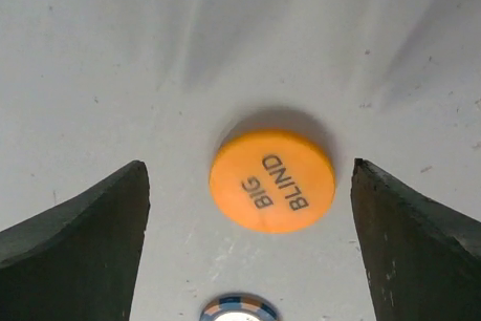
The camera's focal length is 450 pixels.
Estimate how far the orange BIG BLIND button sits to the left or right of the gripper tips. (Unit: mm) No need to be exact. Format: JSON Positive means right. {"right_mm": 9}
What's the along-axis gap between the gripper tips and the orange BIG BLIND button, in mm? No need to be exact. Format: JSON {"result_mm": 7}
